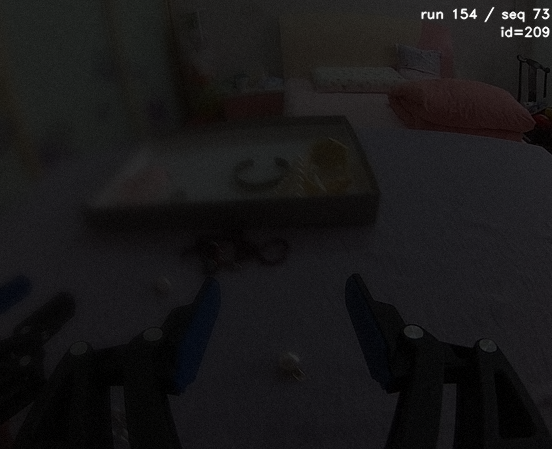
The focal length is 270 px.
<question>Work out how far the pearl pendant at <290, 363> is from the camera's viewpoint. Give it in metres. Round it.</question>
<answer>0.14 m</answer>
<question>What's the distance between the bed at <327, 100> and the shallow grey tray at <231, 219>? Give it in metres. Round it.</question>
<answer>1.44 m</answer>
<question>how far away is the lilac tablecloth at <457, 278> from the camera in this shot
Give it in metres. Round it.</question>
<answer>0.17 m</answer>
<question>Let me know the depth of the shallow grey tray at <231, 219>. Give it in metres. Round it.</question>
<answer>0.23 m</answer>
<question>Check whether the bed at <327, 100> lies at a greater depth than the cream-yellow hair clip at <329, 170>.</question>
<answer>yes</answer>
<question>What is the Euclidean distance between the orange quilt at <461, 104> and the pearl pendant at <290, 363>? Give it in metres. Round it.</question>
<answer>1.19 m</answer>
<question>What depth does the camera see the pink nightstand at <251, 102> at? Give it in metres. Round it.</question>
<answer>1.76 m</answer>
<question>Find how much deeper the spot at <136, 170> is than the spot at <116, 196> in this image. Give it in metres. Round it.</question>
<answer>0.05 m</answer>
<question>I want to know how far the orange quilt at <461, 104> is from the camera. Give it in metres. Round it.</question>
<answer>0.84 m</answer>
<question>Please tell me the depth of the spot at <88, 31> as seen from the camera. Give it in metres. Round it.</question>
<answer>0.81 m</answer>
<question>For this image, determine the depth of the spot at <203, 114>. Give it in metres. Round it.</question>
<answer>1.94 m</answer>
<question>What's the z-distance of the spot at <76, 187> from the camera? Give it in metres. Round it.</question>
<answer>0.36 m</answer>
